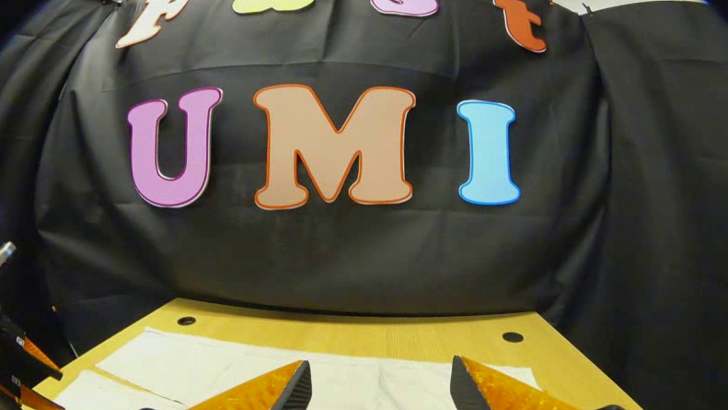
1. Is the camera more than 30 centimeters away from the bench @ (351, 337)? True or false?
true
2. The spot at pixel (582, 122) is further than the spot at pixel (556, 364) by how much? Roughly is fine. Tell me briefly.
Estimated 19 centimeters.
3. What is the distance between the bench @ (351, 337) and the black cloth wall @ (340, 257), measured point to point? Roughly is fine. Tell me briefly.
I'd say 21 centimeters.
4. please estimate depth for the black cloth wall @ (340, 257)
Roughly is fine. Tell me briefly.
I'd estimate 63 centimeters.
